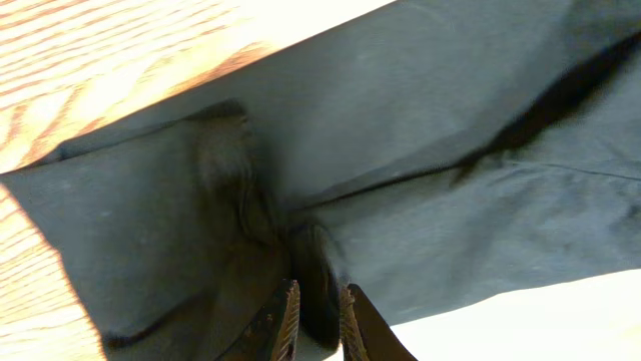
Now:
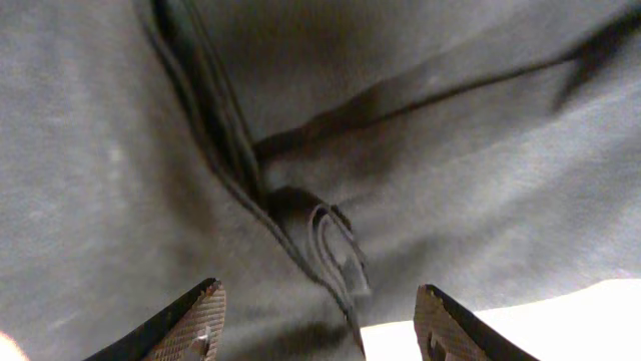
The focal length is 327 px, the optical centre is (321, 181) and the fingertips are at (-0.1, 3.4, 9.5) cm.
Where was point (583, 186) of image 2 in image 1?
[474, 231]
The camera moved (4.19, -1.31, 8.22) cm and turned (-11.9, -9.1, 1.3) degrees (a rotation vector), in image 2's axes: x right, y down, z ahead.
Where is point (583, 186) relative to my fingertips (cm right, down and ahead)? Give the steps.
In image 1: (474, 231)
Lens distortion: small
With the camera's turn undone = (474, 231) rotated by (11.9, 9.1, -1.3) degrees = (542, 160)
Parallax in x = 542 − 583 = -41 px
Pixels from centre = 542 − 321 = 221 px
Depth = (focal length × move right − pixels from centre × move ahead) / parallax = (327 × 4.19 − 221 × 8.22) / (-41) = (1370.13 − 1816.62) / (-41) = -446.49 / (-41) = 10.9 cm
Right of the camera = (x − centre x) × depth / focal length = (583 − 321) × 10.9 / 327 = 8.7 cm
Down from the camera = (y − centre y) × depth / focal length = (186 − 181) × 10.9 / 327 = 0.2 cm
From the fingertips = (right, down, depth) − fingertips = (8.7, 0.2, 10.9) − (-0.1, 3.4, 9.5) = (8.8, -3.2, 1.4) cm
Between the fingers? no
